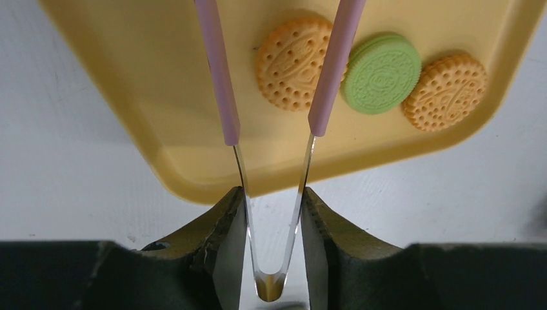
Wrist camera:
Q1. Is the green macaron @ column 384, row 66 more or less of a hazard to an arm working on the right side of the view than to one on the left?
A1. More.

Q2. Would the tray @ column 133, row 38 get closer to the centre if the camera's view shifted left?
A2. Yes.

